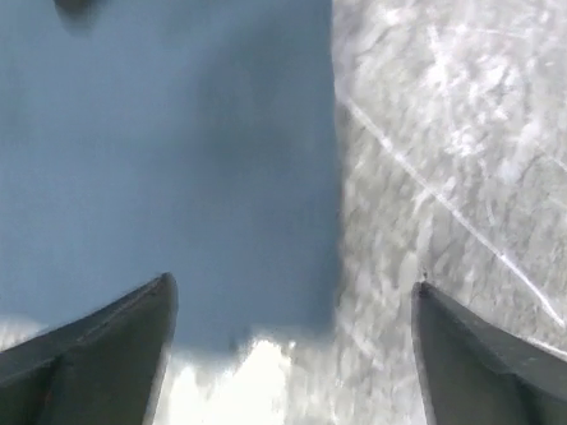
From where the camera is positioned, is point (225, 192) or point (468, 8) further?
point (468, 8)

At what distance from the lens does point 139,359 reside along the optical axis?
0.121 metres

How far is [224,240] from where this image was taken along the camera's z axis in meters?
0.336

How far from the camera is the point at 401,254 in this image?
0.328 meters

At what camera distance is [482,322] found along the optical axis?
10.9 centimetres

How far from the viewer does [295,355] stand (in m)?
0.322

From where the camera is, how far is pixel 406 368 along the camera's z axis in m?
0.312

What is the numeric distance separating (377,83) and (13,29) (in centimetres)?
23.2

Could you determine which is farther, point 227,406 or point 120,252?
point 120,252

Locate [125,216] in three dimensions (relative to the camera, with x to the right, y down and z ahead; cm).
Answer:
(-10.6, 0.3, 34.5)

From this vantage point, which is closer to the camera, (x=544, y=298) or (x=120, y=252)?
(x=544, y=298)

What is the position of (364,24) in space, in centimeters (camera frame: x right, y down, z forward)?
(6.0, -13.7, 36.8)

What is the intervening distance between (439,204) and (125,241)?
21.4cm

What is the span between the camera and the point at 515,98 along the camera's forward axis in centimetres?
34.1

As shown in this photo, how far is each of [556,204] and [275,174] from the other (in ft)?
0.619

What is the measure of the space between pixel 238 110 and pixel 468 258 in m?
0.181

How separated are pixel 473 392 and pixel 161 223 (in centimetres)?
27.9

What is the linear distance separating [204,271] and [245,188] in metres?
0.062

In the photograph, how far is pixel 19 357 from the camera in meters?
0.088

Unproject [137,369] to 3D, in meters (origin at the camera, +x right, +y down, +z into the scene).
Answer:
(-0.035, 0.037, 0.119)

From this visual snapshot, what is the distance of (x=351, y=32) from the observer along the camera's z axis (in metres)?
0.367
